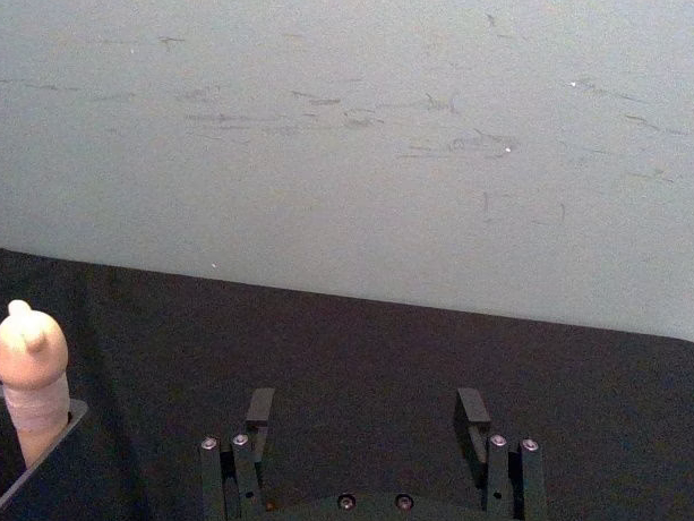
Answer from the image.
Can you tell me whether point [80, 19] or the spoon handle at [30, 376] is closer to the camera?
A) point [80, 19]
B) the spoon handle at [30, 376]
B

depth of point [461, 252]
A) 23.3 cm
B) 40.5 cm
B

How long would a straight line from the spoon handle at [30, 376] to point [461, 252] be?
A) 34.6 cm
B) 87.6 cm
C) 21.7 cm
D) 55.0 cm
A

